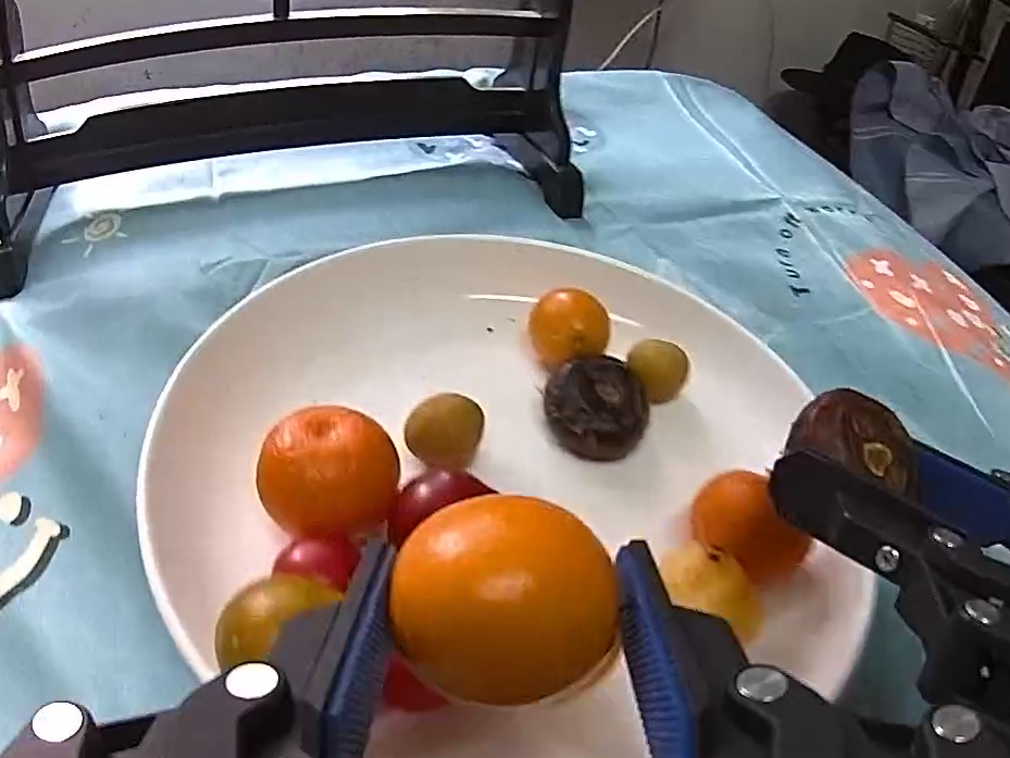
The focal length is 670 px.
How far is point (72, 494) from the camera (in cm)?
21.0
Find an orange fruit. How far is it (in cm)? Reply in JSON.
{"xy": [501, 586], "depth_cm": 9.6}
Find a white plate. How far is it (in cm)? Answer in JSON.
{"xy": [381, 326], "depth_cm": 28.6}
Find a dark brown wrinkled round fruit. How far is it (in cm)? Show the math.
Location: (598, 405)
Edge pixels: (544, 408), (648, 408)
Span in pixels = 648 - 544 = 104 px
Actual span ≈ 4.1 cm
Depth = focal length * actual span / span in pixels = 670 * 4.1 / 104 = 26.4 cm
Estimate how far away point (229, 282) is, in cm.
30.0
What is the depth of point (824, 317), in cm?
34.9
